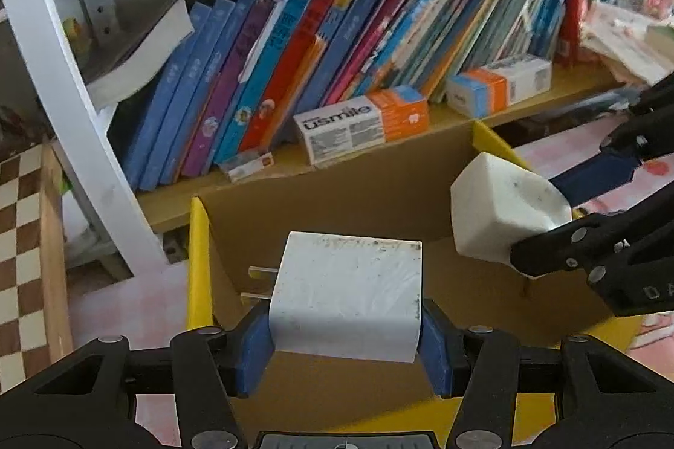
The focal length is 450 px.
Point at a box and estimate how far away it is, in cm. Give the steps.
Pixel: (392, 115)
Opposite edges: (302, 140), (427, 103)
Size in the image = sqrt((427 - 302)**2 + (140 - 103)**2) = 130 px
Actual size ~ 14.8 cm
Depth = focal length * actual size / size in the image = 450 * 14.8 / 130 = 51.2 cm
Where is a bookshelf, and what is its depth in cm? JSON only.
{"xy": [167, 205], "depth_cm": 47.8}
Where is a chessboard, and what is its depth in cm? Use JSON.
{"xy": [12, 330], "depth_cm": 30.0}
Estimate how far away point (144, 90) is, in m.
0.465
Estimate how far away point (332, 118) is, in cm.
48.8
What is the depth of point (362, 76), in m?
0.515
